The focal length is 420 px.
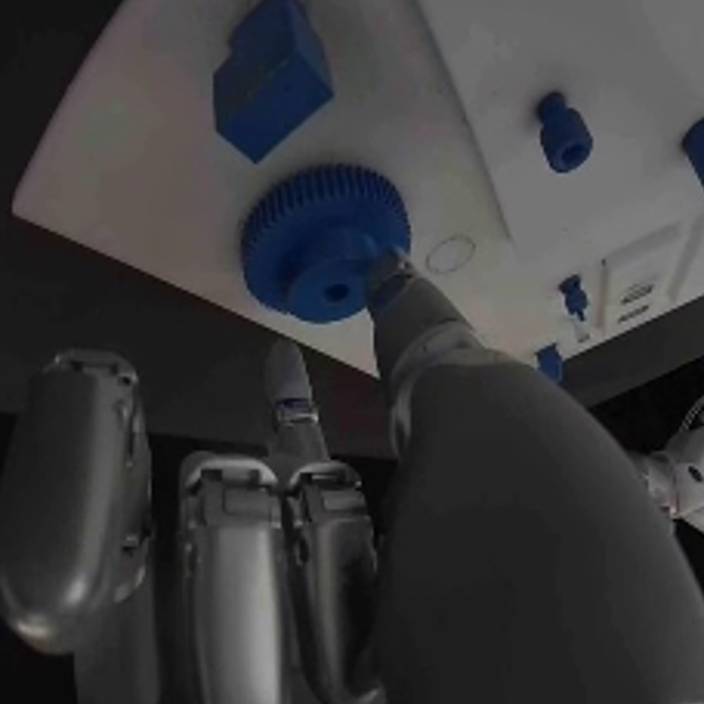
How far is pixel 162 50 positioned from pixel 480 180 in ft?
0.36

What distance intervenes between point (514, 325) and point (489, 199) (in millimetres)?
133

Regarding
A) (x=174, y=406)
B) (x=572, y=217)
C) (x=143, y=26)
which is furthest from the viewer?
(x=174, y=406)

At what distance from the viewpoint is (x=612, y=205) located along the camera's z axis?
14.4 cm

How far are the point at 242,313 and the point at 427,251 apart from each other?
0.08 metres

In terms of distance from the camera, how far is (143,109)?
0.306ft

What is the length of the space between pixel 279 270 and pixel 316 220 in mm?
21

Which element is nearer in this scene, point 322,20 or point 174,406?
point 322,20

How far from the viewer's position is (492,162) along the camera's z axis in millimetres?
117

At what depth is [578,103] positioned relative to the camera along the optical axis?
102mm

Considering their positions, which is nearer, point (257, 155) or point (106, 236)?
point (257, 155)

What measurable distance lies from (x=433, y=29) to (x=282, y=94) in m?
0.04

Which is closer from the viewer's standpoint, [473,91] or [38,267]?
[473,91]

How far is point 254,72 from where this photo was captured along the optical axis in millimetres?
74

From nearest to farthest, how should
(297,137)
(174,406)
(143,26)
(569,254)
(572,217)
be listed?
(143,26)
(297,137)
(572,217)
(569,254)
(174,406)

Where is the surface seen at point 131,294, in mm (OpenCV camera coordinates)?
(-89, -20, 155)

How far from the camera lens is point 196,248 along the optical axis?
0.14m

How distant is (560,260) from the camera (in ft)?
0.68

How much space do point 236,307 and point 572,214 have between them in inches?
5.58

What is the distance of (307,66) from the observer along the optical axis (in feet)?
0.23

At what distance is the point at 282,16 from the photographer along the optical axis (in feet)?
0.24

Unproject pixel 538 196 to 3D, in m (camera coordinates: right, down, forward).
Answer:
(0.065, -0.046, 0.134)

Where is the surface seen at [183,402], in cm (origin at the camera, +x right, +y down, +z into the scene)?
(-10.7, 2.4, 25.2)
